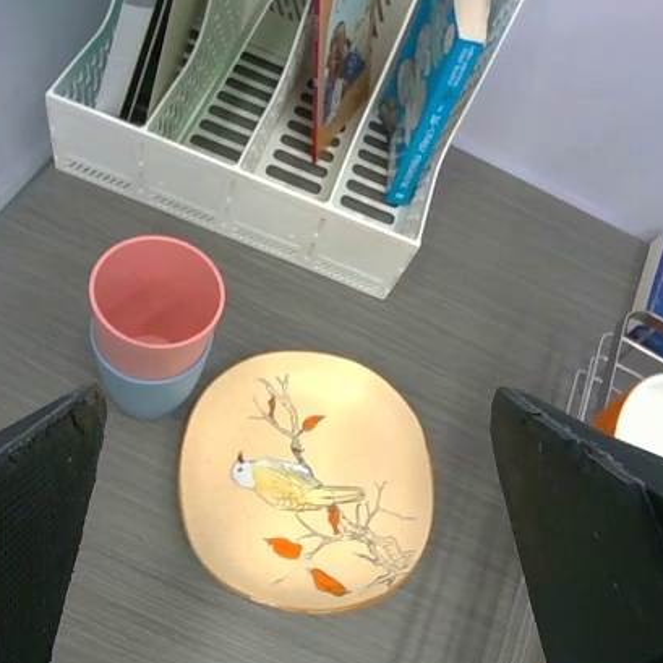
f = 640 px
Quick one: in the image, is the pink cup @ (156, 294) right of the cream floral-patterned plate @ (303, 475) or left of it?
left
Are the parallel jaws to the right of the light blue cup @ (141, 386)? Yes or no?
Yes.
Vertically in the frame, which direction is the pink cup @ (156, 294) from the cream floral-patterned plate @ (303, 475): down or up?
up
